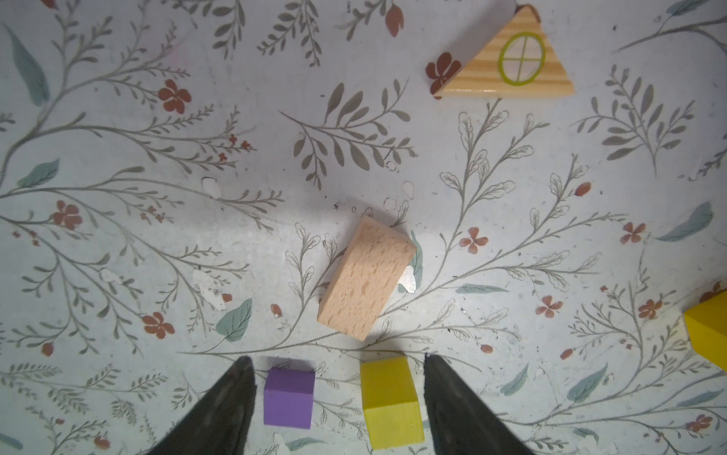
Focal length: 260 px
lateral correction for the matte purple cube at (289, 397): left
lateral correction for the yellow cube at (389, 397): right
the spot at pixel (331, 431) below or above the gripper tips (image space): below
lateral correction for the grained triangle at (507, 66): right
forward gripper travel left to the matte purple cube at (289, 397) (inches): 1.3
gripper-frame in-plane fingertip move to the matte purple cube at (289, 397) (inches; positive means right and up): [-1.2, -2.7]
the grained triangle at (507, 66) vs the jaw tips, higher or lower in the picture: higher
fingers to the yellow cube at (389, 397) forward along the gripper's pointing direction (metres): 0.024
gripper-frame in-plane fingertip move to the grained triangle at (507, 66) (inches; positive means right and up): [2.7, 3.7]
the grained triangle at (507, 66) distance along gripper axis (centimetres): 5.8
